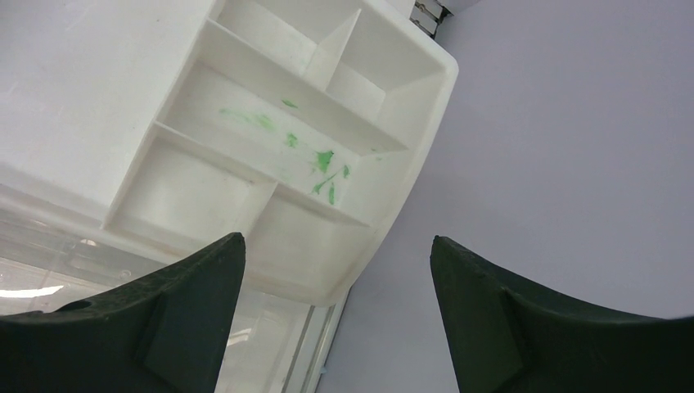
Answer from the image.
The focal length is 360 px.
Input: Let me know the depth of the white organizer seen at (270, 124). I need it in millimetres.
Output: 222 mm.
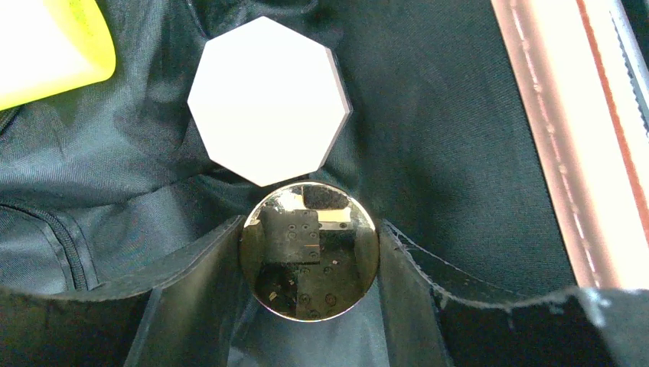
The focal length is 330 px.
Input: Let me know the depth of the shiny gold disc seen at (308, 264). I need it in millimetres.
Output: 133 mm.
